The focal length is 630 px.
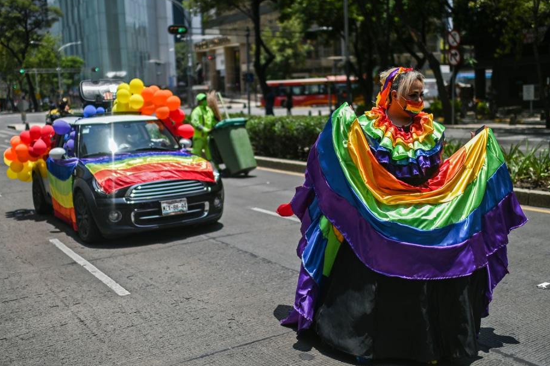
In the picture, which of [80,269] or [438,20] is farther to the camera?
[438,20]

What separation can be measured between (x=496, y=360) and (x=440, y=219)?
108cm

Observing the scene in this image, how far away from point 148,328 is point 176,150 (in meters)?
4.27

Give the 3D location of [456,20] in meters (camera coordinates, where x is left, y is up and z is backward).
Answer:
(-9.92, 8.92, -34.72)

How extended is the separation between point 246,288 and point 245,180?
802cm

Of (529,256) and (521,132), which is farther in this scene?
(521,132)

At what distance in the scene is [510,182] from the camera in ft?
14.1

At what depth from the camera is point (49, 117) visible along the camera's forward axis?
19.0m

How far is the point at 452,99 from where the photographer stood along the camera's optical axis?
25.2m

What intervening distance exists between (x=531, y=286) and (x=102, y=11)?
35.8 metres

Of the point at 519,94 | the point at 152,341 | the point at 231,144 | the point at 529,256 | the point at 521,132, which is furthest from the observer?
the point at 519,94

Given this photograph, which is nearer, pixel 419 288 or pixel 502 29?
pixel 419 288

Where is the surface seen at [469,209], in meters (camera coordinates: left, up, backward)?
(-1.25, -0.17, -4.05)

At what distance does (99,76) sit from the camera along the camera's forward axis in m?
45.9

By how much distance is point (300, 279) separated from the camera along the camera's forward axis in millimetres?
4340

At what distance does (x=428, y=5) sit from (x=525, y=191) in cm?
2407

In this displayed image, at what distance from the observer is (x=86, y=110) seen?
10.1 meters

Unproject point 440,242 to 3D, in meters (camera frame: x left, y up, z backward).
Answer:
(-1.02, -0.37, -3.92)

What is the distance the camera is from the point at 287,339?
183 inches

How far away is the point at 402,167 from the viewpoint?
4217 mm

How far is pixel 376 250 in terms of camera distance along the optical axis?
3.94 metres

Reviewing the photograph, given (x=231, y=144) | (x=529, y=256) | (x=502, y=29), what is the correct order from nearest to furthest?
(x=529, y=256) → (x=231, y=144) → (x=502, y=29)

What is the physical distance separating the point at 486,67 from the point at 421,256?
39419 mm
